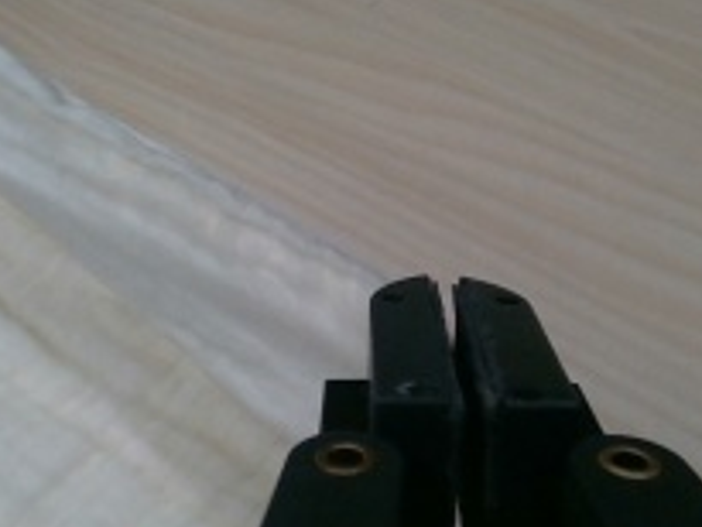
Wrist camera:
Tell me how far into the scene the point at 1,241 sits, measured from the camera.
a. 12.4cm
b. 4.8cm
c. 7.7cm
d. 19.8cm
d. 19.8cm
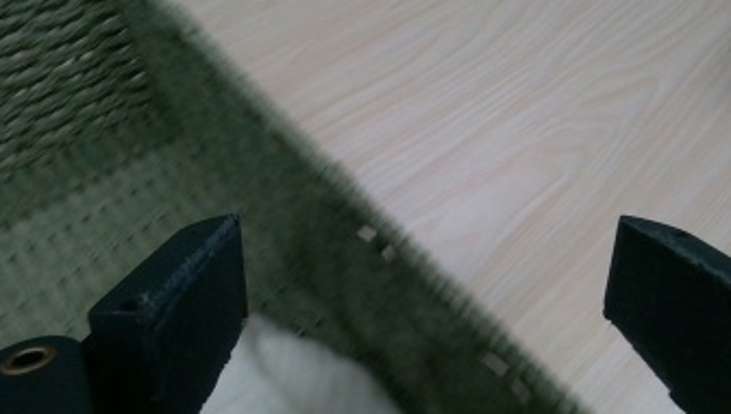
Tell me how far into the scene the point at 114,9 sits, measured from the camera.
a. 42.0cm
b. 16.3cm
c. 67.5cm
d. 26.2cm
d. 26.2cm
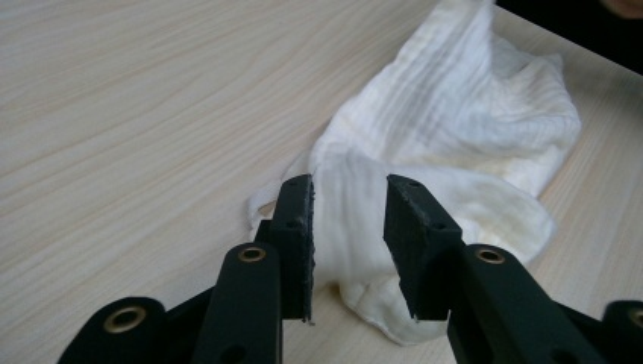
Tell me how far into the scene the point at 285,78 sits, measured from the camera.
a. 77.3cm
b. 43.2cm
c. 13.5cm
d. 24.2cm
d. 24.2cm
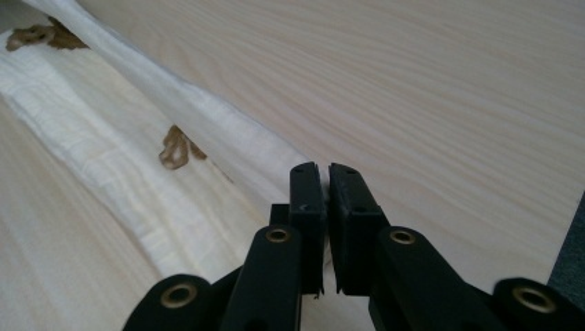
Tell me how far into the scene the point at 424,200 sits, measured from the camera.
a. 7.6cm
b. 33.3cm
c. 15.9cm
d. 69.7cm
c. 15.9cm
